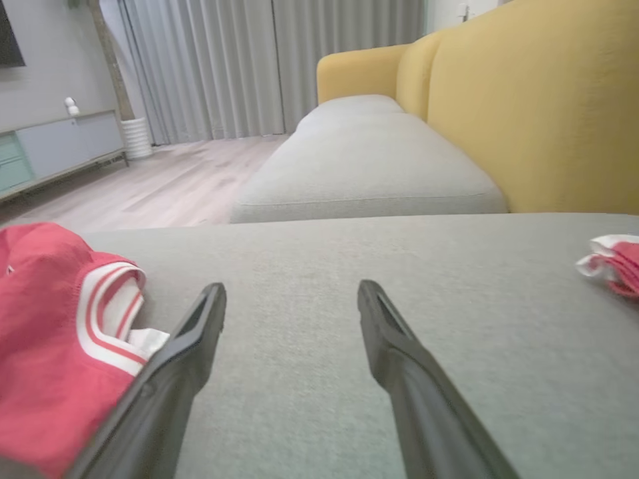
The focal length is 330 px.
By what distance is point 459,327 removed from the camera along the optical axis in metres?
0.242

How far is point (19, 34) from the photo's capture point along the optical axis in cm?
224.7

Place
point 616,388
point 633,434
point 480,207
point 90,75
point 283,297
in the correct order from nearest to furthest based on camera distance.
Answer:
point 633,434, point 616,388, point 283,297, point 480,207, point 90,75

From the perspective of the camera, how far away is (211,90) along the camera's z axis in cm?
369.3

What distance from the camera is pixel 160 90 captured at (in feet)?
12.138

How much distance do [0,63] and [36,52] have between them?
399 mm

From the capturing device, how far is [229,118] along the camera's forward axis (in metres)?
3.834

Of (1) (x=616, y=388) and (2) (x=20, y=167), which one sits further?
(2) (x=20, y=167)

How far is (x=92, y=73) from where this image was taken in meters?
2.955

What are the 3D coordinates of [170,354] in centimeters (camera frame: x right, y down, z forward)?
(-3.7, 2.8, 7.6)

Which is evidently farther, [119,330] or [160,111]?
[160,111]

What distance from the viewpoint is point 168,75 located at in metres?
3.650

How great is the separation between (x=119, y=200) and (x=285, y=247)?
208.0cm

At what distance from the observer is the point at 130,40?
3.445 metres

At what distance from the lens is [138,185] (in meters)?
2.293

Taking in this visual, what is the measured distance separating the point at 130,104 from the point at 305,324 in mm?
3892

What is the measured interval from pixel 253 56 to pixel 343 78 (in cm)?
131.2

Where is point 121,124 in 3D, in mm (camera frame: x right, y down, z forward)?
(-1869, -1091, 3004)

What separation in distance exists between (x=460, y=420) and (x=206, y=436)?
0.166 metres

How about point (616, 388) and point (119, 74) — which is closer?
point (616, 388)

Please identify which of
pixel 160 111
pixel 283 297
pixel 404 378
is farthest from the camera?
pixel 160 111

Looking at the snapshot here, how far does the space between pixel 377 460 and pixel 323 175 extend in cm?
61.6

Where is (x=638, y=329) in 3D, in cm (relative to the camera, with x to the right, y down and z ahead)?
(21.9, 6.2, 23.4)
